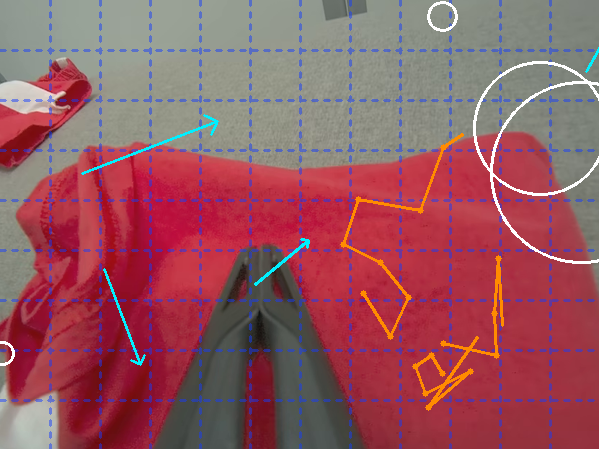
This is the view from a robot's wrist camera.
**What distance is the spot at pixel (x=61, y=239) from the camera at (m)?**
0.131

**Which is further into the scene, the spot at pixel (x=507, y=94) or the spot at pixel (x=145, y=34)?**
spot at pixel (x=145, y=34)

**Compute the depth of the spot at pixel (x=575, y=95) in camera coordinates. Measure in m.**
0.186

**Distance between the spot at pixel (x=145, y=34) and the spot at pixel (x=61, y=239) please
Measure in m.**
0.776

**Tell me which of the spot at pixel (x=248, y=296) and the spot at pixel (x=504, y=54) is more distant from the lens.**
spot at pixel (x=504, y=54)

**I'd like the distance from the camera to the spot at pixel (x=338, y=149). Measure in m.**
0.202

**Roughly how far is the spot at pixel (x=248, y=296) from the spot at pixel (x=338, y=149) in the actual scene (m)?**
0.136

